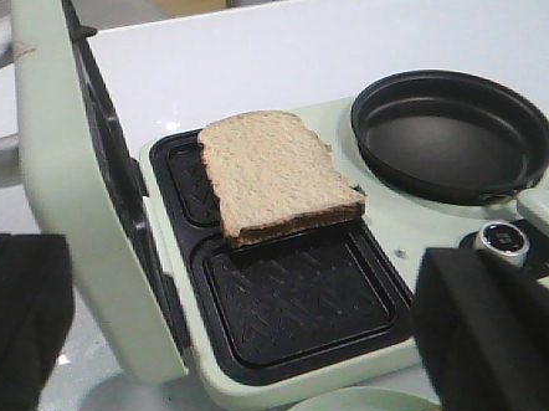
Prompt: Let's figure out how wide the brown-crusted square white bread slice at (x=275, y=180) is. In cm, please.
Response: Around 9.7 centimetres across.

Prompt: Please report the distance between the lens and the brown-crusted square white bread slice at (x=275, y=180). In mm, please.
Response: About 468 millimetres from the camera.

